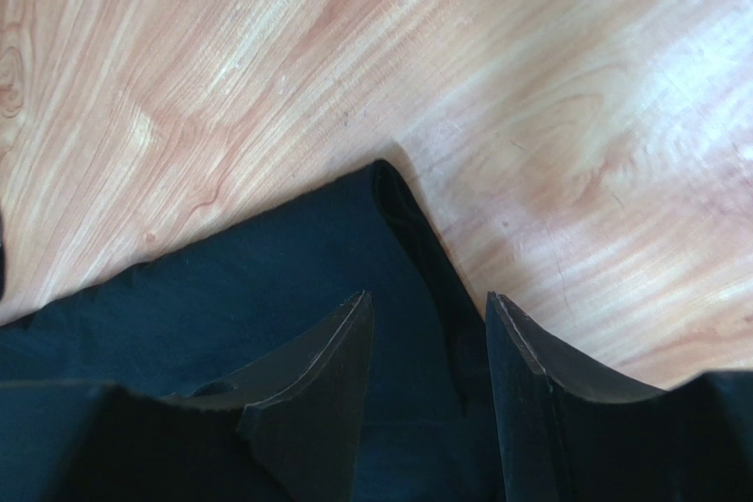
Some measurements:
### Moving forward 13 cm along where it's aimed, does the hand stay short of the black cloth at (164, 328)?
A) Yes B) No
B

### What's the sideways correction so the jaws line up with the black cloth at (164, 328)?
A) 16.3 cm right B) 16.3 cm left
B

